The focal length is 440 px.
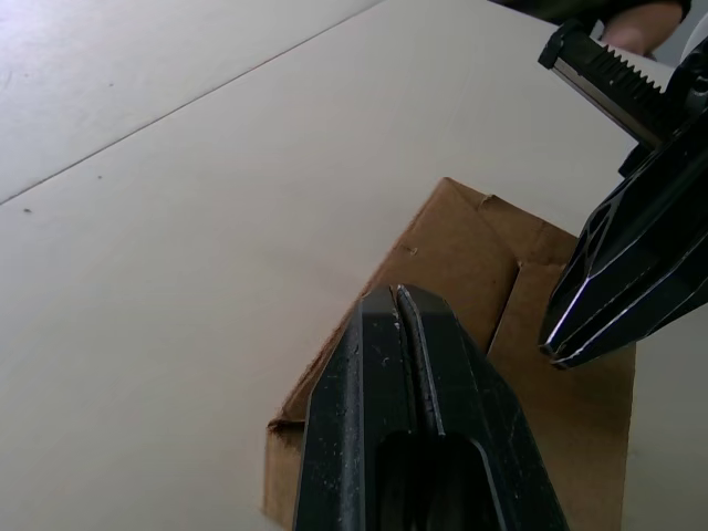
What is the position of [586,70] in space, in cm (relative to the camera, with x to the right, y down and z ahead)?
(7.1, -5.9, 13.2)

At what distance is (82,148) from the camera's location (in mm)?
211

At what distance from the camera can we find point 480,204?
14.1cm

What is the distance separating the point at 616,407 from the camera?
0.340ft

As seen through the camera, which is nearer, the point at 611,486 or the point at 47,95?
the point at 611,486

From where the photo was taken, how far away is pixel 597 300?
3.52 inches

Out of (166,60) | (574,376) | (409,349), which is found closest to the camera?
(409,349)

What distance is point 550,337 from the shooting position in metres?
0.093

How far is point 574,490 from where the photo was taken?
3.48 inches

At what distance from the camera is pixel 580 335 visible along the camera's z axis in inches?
3.57

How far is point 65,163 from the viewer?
202mm

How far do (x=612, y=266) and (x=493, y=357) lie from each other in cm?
3.3

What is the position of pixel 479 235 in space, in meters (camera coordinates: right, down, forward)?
(0.038, -0.008, 0.132)

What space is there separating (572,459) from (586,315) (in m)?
0.031

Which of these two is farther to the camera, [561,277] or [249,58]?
[249,58]

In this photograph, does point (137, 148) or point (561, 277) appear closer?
point (561, 277)

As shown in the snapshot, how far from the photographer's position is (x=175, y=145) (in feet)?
0.737

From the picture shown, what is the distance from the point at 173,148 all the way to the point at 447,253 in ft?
0.535

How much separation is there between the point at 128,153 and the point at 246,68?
4.45 inches

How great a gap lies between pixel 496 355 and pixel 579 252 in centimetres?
3.4

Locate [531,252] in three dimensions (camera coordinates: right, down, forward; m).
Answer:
(0.054, -0.003, 0.132)

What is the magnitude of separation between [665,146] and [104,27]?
0.326 meters

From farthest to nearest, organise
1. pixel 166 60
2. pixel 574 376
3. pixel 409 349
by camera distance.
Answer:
1. pixel 166 60
2. pixel 574 376
3. pixel 409 349
